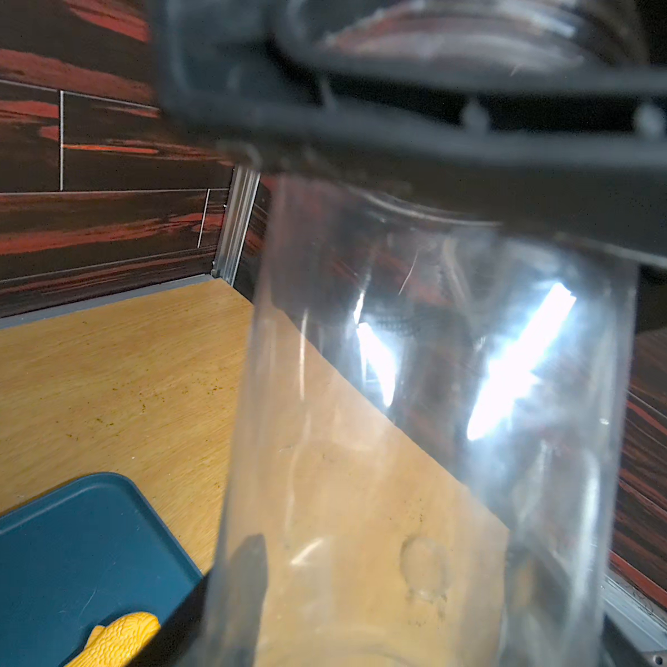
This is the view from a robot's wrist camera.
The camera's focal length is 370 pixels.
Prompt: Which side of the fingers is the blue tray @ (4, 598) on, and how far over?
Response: left by 296 mm

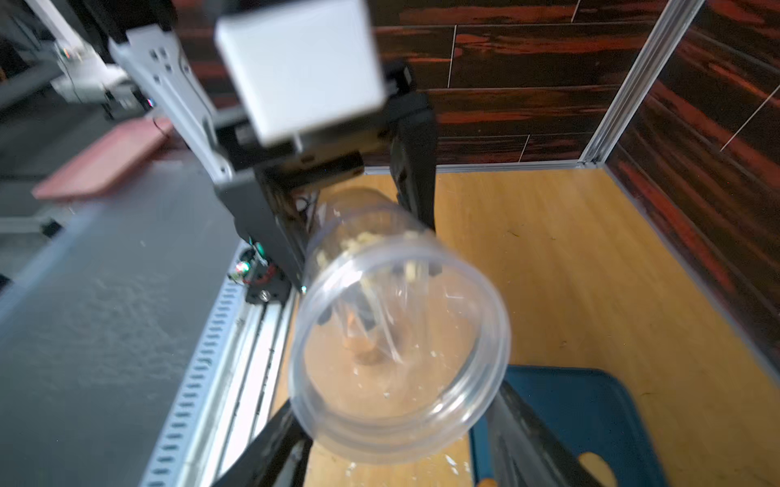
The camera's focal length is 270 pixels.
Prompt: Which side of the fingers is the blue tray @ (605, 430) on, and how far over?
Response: right by 265 mm

